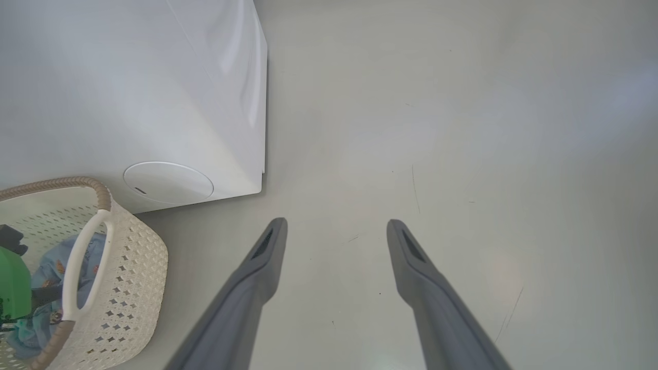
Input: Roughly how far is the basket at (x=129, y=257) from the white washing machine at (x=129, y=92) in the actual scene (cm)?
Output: 19
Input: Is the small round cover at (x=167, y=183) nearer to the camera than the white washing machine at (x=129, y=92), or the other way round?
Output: white washing machine
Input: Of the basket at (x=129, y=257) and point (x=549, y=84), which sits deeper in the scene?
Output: point (x=549, y=84)
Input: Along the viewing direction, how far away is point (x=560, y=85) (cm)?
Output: 42
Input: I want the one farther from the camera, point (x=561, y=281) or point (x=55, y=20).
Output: point (x=561, y=281)
